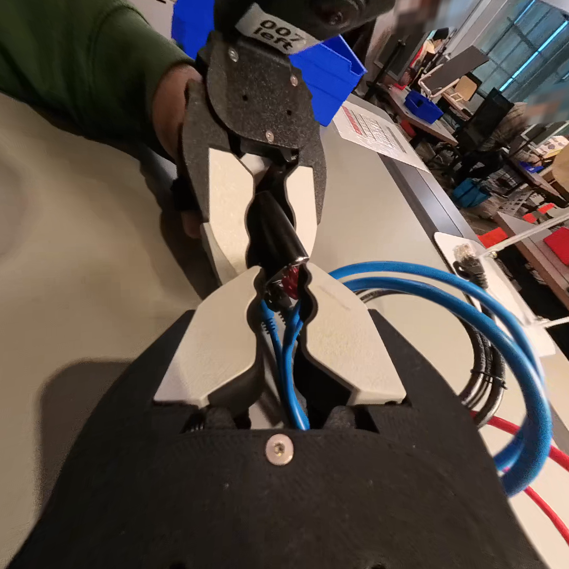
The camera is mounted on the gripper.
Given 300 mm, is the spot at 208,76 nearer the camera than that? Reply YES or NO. YES.
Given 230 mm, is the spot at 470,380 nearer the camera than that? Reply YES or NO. YES.
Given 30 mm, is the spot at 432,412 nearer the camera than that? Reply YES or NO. NO.
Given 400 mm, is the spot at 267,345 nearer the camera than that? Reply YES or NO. YES.
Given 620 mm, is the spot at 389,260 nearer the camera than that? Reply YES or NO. YES.
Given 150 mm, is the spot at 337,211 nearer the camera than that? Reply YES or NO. NO.
